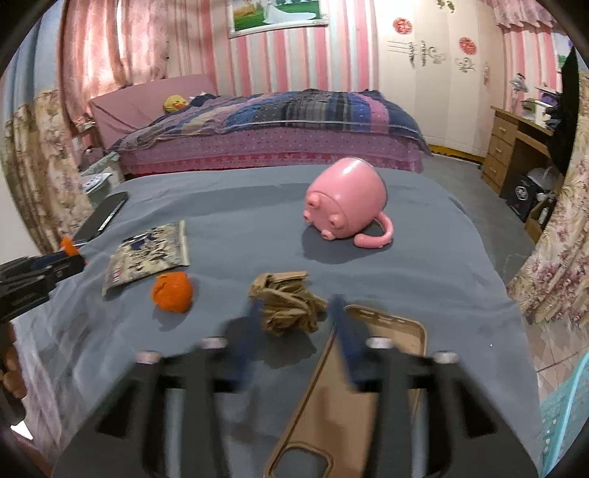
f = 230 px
A string stretched from point [112, 281] to point [256, 47] would measure 3286 millimeters.
Looking through the camera, point [274, 109] is about 1052 millimeters away.
Comparing point [236, 95] and point [112, 281], the more distant object is point [236, 95].
The depth of point [224, 167] minus the depth of point [167, 269] comes out to 995 millimeters.
Point [412, 120] has a depth from the camera of 917 millimeters.
Point [224, 167] and point [274, 109] are 439 millimeters apart.
Relative to the camera, point [256, 47] sits at a depth of 2161 millimeters.
